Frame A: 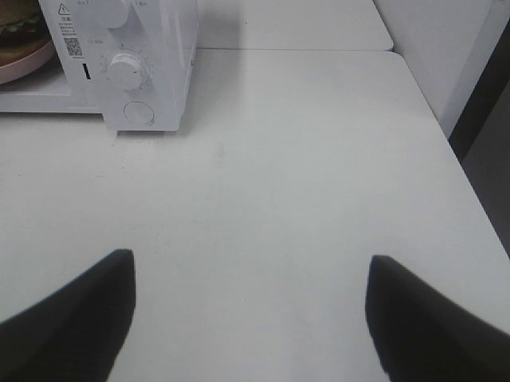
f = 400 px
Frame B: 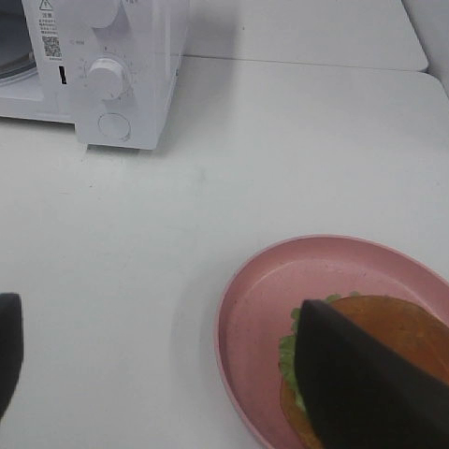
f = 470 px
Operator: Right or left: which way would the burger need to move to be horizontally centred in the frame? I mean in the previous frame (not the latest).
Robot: right
